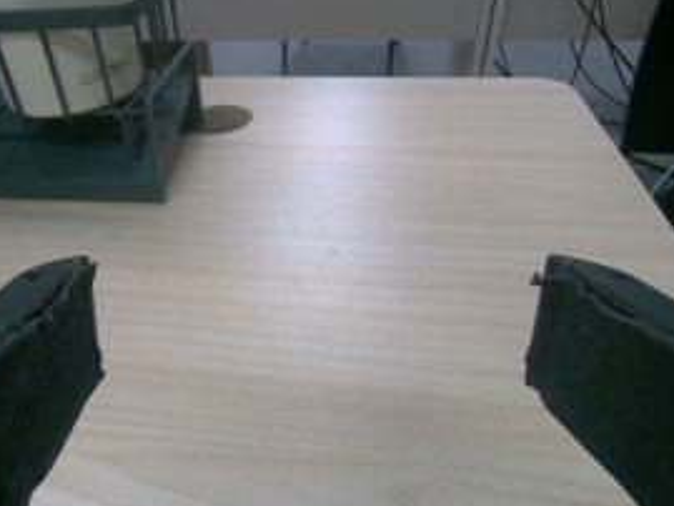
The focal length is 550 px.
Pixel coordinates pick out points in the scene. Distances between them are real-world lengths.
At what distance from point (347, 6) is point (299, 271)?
1.419 meters

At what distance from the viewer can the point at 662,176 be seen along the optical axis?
143.2 centimetres

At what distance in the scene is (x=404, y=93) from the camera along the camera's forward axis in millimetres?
418

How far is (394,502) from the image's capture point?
166mm

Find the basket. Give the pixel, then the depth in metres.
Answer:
[1, 134], 0.306 metres

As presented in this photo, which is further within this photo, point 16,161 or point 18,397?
point 16,161

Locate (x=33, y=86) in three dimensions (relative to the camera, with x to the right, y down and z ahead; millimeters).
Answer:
(-155, -85, 258)

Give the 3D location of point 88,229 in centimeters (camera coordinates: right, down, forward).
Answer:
(-13.1, -1.2, 27.2)

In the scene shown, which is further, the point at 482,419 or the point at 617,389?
the point at 482,419

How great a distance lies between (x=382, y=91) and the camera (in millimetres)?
421

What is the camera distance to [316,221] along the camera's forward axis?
28.1 cm

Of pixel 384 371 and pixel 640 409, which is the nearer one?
pixel 640 409

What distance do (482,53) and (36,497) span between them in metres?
1.608

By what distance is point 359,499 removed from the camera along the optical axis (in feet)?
0.543

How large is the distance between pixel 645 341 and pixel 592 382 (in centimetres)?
1.3

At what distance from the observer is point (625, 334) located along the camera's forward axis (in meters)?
0.080

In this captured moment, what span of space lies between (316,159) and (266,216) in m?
0.069

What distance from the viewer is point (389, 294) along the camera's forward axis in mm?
239
